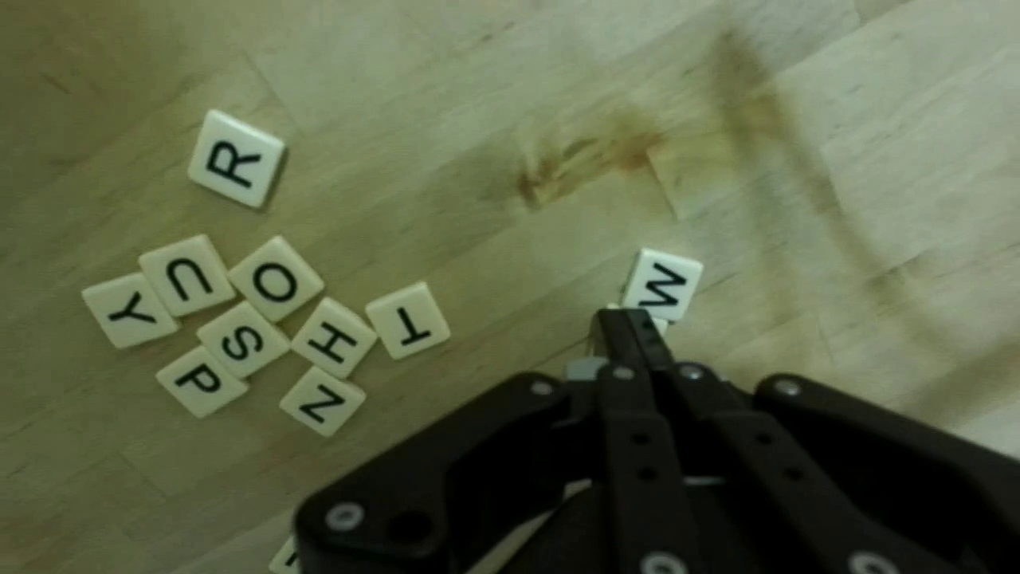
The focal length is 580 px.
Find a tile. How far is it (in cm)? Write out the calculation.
Location: (129, 312)
Edge pixels: (110, 280), (149, 340)
Size in pixels = sqrt((149 - 110)^2 + (340 - 280)^2) = 72 px
True size ≈ 1.9 cm
Depth = focal length * true size / size in pixels = 580 * 1.9 / 72 = 15.3 cm
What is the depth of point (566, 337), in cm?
17.6
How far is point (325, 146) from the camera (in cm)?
14.9
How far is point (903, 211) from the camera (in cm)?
16.7
